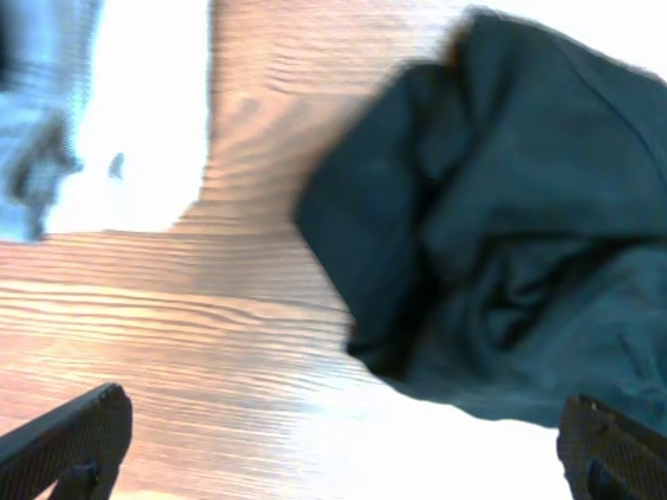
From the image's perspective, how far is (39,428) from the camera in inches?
2.84

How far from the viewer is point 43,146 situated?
196 millimetres

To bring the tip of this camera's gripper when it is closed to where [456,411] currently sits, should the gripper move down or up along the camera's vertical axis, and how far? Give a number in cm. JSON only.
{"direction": "down", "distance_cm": 6.9}

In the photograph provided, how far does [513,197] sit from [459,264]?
0.046m

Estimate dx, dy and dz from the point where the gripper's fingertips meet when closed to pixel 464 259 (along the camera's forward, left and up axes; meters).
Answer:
(0.152, -0.071, 0.029)

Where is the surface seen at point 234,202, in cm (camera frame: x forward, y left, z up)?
(27.4, 6.0, 2.9)

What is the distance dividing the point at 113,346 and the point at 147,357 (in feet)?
0.086

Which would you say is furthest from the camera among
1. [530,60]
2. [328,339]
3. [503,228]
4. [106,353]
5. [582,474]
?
[106,353]

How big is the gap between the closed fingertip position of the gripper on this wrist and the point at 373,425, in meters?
0.218

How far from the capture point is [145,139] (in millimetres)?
242

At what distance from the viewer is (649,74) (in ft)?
0.718

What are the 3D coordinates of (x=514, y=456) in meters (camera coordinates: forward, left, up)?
(0.284, -0.116, -0.132)

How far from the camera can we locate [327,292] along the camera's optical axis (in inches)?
10.96

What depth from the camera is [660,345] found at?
0.238 meters

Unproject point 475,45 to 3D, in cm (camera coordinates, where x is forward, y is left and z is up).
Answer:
(22.5, -7.2, 10.4)

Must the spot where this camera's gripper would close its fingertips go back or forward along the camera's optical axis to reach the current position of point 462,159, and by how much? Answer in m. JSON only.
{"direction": "forward", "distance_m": 0.142}

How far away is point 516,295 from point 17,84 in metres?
0.248

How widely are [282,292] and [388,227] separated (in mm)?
79

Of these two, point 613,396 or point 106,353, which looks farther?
point 106,353

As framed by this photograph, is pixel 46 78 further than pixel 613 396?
No

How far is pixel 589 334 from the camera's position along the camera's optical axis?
0.759 ft

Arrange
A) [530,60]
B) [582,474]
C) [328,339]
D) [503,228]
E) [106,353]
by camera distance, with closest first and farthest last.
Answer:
1. [582,474]
2. [530,60]
3. [503,228]
4. [328,339]
5. [106,353]

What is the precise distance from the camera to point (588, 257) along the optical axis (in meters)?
0.231

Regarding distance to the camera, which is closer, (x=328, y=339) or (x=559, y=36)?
(x=559, y=36)

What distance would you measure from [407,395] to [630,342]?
0.127m

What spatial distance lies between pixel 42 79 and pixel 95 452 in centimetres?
16.6

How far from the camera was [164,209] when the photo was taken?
0.266 meters
